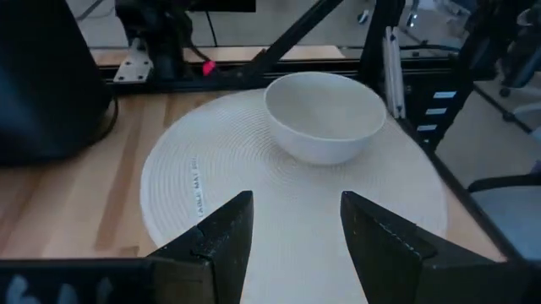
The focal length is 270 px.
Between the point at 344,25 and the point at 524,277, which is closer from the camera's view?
the point at 524,277

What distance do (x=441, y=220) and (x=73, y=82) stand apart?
1.470 feet

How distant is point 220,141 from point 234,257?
0.32 metres

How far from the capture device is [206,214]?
0.29m

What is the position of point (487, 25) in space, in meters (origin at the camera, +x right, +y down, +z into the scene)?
(0.403, -0.243, 0.509)

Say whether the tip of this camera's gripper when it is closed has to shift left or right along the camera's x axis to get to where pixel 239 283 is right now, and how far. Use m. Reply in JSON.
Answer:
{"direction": "left", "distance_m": 0.020}

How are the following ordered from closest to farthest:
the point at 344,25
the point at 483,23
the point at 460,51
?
1. the point at 483,23
2. the point at 460,51
3. the point at 344,25

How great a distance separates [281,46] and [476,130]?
2140 millimetres

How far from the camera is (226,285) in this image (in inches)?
2.76

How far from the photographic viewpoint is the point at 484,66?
0.55 m

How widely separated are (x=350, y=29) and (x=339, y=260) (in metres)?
3.46

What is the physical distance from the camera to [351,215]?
0.10 m

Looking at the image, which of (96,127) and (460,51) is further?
(460,51)

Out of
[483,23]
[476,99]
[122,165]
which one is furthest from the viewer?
[476,99]

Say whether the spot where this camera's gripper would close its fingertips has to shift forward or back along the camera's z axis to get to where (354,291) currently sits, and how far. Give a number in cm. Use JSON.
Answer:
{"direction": "forward", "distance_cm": 13.2}

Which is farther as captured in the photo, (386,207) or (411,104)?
(411,104)

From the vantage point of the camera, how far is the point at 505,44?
52.0cm

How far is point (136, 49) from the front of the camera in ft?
1.69

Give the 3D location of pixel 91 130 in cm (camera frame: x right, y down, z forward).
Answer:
(-23.3, -3.1, 34.9)

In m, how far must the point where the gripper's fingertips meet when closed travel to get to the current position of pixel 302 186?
0.22

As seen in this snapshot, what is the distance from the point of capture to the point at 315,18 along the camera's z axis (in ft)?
1.42

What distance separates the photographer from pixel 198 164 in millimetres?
345

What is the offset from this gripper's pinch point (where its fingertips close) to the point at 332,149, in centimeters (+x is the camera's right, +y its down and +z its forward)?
(5.3, -2.5, 18.1)

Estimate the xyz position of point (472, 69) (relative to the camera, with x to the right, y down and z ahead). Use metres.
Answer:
(0.407, -0.173, 0.551)

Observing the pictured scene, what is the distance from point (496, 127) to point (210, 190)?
2.47m

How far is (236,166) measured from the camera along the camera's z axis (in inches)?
13.66

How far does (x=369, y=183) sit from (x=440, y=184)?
3.65 inches
